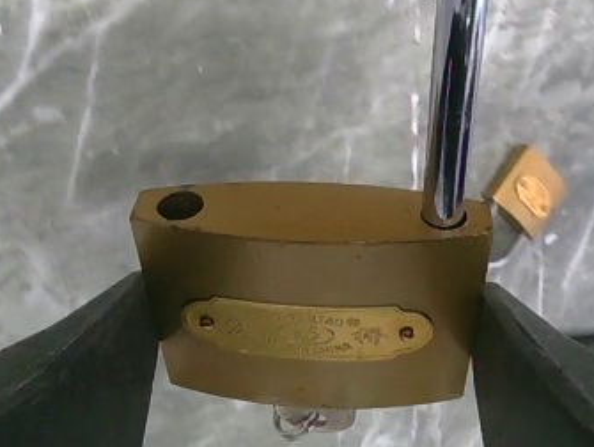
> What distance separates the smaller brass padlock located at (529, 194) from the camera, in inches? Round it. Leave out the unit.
12
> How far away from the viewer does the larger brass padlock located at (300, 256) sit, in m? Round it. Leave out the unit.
0.12
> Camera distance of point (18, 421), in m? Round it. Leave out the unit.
0.08
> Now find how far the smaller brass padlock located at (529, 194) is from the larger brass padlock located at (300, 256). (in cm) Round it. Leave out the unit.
22
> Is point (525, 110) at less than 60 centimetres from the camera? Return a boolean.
true
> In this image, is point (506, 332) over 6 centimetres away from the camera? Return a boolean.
true
